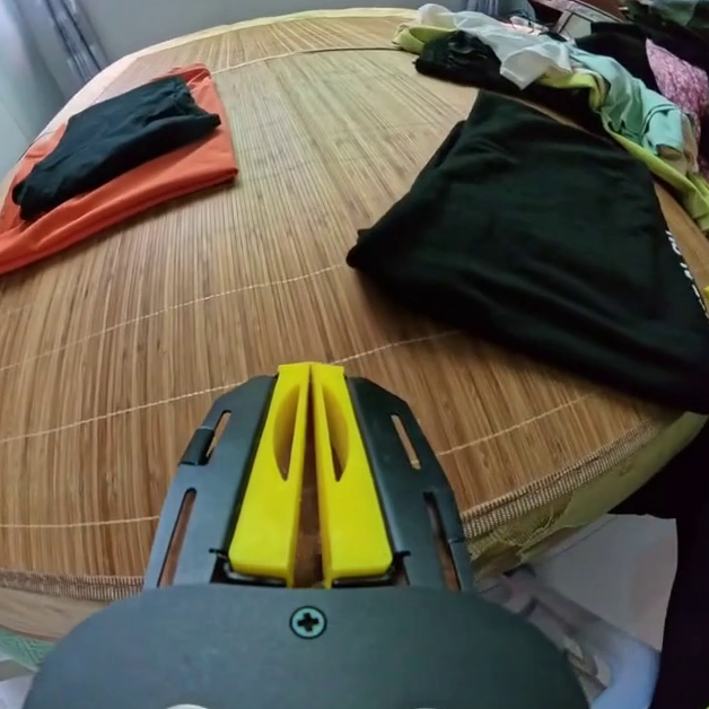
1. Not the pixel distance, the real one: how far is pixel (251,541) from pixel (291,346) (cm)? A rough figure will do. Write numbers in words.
Thirteen centimetres
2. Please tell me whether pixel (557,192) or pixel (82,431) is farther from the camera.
Pixel (557,192)
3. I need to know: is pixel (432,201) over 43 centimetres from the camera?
No
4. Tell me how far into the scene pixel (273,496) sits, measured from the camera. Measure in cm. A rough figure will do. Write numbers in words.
Seven centimetres
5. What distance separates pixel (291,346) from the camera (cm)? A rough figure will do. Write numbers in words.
Eighteen centimetres
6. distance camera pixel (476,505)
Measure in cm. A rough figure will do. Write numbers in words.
Fourteen centimetres
